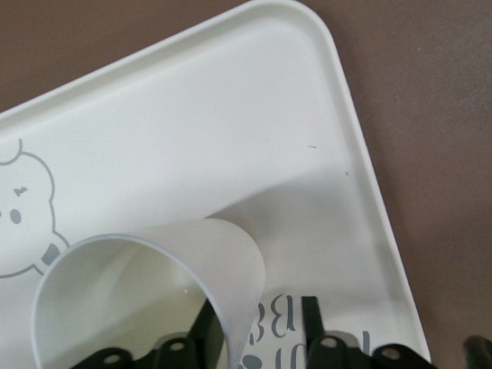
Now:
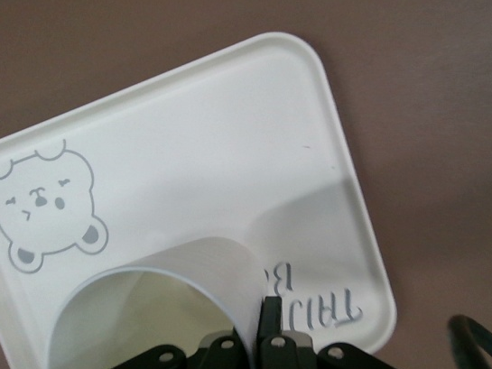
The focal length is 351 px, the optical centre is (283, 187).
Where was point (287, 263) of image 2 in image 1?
[288, 296]
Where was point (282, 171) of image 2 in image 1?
[281, 178]
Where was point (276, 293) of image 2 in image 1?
[274, 334]
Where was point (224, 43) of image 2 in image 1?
[209, 17]
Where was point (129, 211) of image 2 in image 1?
[96, 226]
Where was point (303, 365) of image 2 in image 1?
on the gripper
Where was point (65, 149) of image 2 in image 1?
[21, 151]
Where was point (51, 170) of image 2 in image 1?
[6, 176]
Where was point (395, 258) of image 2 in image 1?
[429, 290]
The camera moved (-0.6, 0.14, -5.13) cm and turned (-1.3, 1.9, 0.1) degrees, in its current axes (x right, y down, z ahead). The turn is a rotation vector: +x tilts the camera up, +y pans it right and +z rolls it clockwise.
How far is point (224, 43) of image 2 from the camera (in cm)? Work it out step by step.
In image 1: (209, 17)
Lens distortion: small
With the camera's turn undone = (209, 17) rotated by (1.3, -1.9, -0.1) degrees = (196, 6)
Parallax in y = 6 - 43 = -37 px
Pixels from centre = 6 - 187 = -181 px
Depth = (focal length * move down - pixels from centre * move ahead) / parallax = (351 * 0.14 - (-181) * (-5.13)) / (-37) = (49.14 - 928.53) / (-37) = -879.39 / (-37) = 23.8 cm
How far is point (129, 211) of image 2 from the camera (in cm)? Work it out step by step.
In image 1: (96, 226)
Lens distortion: small
With the camera's turn undone = (96, 226) rotated by (1.3, -1.9, -0.1) degrees = (81, 219)
Parallax in x = 81 - 129 = -48 px
Pixels from centre = 81 - 283 = -202 px
Depth = (focal length * move right - pixels from centre * move ahead) / parallax = (351 * (-0.6) - (-202) * (-5.13)) / (-48) = (-210.6 - 1036.26) / (-48) = -1246.86 / (-48) = 26.0 cm
